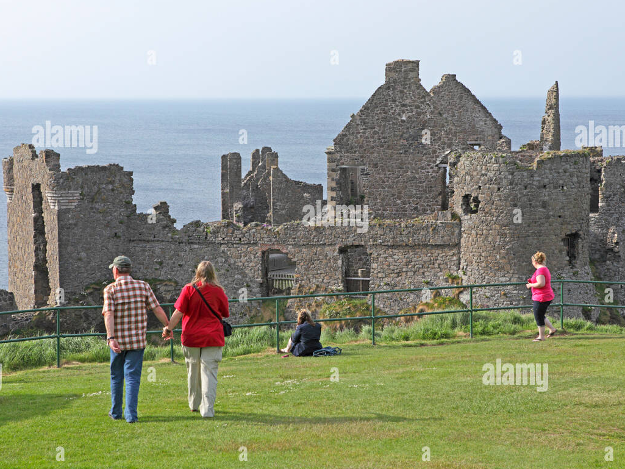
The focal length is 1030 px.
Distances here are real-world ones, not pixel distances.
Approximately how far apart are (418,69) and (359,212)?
5.36m

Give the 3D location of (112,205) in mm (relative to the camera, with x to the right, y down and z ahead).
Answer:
(-6321, -905, 32629)

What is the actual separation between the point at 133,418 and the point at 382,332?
952cm

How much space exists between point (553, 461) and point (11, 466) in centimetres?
601

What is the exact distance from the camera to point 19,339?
1885 centimetres

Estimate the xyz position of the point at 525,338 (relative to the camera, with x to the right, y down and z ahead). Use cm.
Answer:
(425, 208, 2039)

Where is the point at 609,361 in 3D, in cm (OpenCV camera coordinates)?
(499, 213, 1714)

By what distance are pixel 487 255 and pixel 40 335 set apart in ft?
42.1

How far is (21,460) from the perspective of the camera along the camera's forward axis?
11636 mm

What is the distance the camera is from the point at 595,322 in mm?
28913

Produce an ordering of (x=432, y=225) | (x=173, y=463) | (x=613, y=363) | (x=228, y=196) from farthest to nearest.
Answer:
(x=228, y=196) → (x=432, y=225) → (x=613, y=363) → (x=173, y=463)

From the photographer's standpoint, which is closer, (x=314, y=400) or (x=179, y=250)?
(x=314, y=400)

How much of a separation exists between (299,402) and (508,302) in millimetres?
14590

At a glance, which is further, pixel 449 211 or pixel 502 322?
pixel 449 211

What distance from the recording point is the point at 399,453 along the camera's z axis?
38.7ft

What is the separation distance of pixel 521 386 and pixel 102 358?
854 centimetres

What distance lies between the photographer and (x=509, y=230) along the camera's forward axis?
27983 millimetres

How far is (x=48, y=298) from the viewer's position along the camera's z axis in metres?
32.4

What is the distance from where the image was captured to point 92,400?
14831mm

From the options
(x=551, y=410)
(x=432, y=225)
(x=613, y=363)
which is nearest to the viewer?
(x=551, y=410)

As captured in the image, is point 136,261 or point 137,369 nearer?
point 137,369

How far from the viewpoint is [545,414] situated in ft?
44.7

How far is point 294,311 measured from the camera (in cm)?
3186
